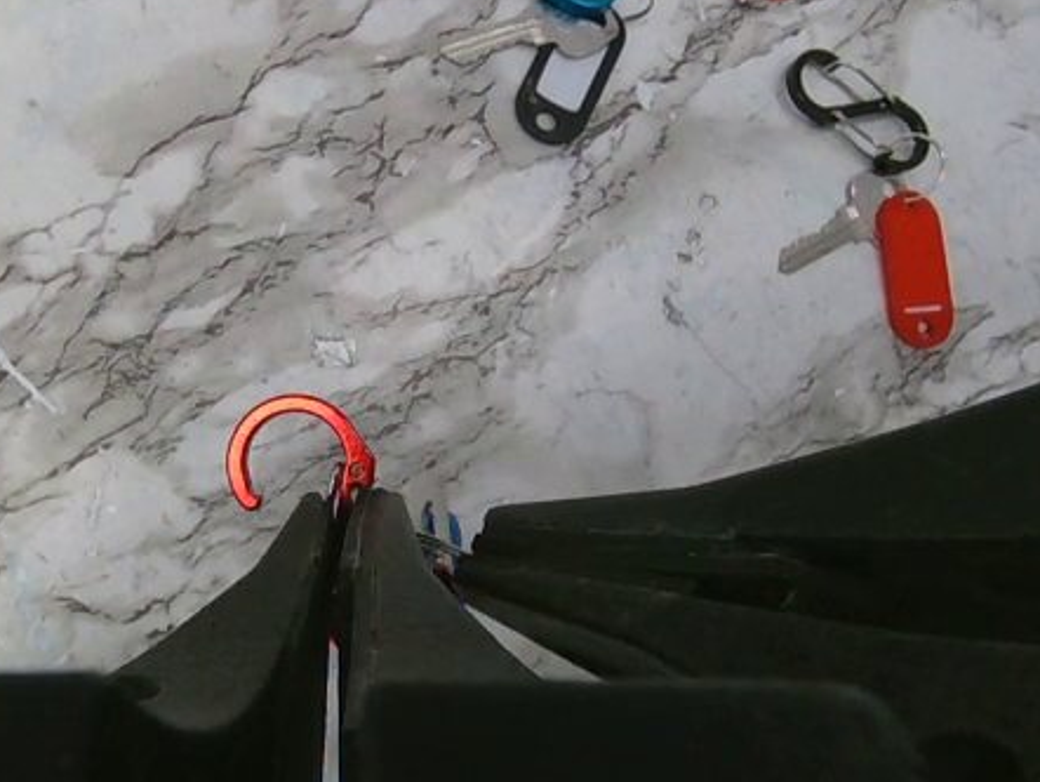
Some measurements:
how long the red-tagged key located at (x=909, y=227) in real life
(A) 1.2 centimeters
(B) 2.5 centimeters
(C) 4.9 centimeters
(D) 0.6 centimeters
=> C
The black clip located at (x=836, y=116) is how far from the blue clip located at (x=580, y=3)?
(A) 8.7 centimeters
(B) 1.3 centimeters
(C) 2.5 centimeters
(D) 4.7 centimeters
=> A
